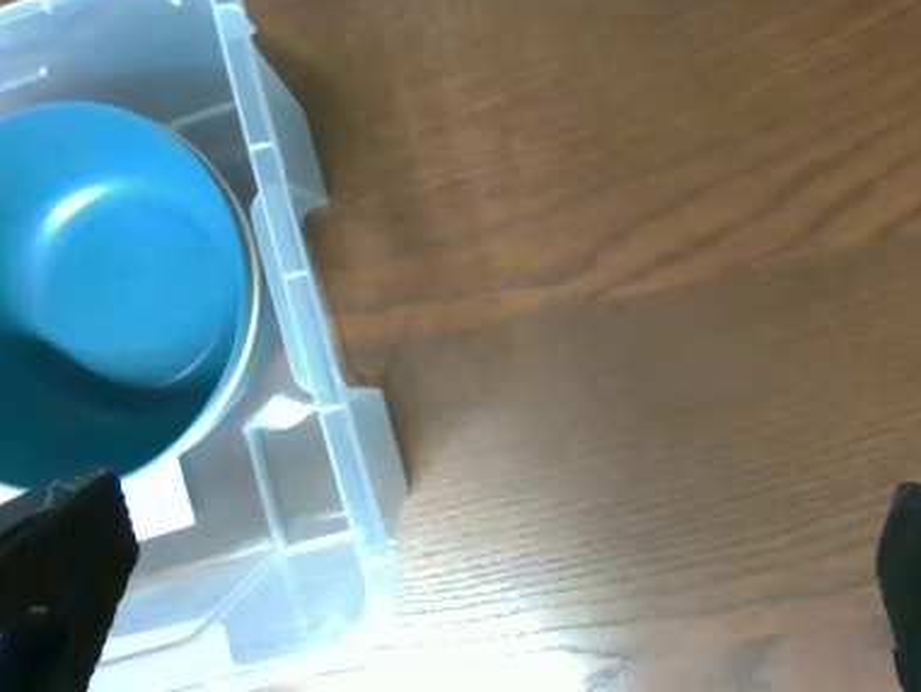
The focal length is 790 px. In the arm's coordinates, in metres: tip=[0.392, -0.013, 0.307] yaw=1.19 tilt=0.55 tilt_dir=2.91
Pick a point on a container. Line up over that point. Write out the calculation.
Container: pixel (267, 511)
Where the gripper would land: (553, 390)
Error right in the image: about -0.150 m
Error up in the image: about -0.066 m
Image right, in the arm's axes = (cos(yaw), sin(yaw)) = (cos(1.19), sin(1.19)) = (0.372, 0.928)
Image up, in the arm's axes = (-sin(yaw), cos(yaw)) = (-0.928, 0.372)
Move = error right * image right + error up * image up = -0.150 * (0.372, 0.928) + (-0.066) * (-0.928, 0.372) = (0.005, -0.164) m
Target = tip + move = (0.392, -0.013) + (0.005, -0.164) = (0.397, -0.177) m
Distance to move = sqrt(0.005^2 + (-0.164)^2) = 0.164 m
Lined up to begin with (within 0.02 m)? 0.164 >= 0.02, so no
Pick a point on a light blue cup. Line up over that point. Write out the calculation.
Light blue cup: pixel (68, 272)
Where the gripper would land: (553, 390)
Error right in the image: about -0.243 m
Error up in the image: about 0.058 m
Image right, in the arm's axes = (cos(yaw), sin(yaw)) = (cos(1.19), sin(1.19)) = (0.372, 0.928)
Image up, in the arm's axes = (-sin(yaw), cos(yaw)) = (-0.928, 0.372)
Move = error right * image right + error up * image up = -0.243 * (0.372, 0.928) + 0.058 * (-0.928, 0.372) = (-0.144, -0.204) m
Target = tip + move = (0.392, -0.013) + (-0.144, -0.204) = (0.248, -0.217) m
Distance to move = sqrt((-0.144)^2 + (-0.204)^2) = 0.250 m
Lined up to begin with (within 0.02 m)? 0.250 >= 0.02, so no
